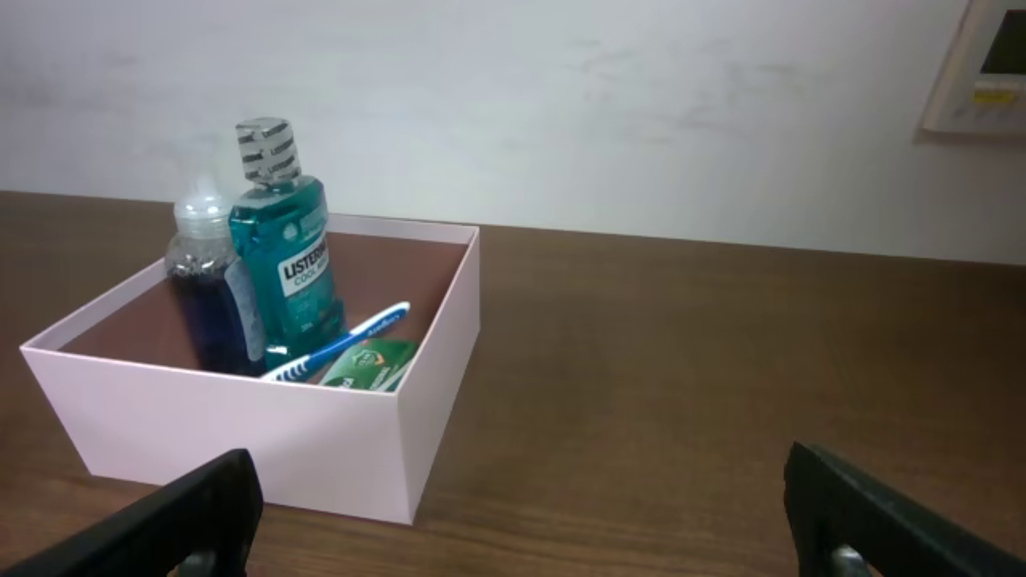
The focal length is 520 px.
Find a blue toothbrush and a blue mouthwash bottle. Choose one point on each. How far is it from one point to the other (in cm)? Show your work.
Blue toothbrush: at (297, 371), depth ≈ 35.2 cm
Blue mouthwash bottle: at (279, 213), depth ≈ 32.2 cm
Gap in the image plane ≈ 10.3 cm
Depth gap = 35.2 − 32.2 = 3.0 cm
Total distance = √(gap in the image plane² + depth gap²) = √(10.3² + 3.0²) = 10.7 cm
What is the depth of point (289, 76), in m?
0.600
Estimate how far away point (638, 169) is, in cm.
60.8
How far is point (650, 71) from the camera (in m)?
0.562
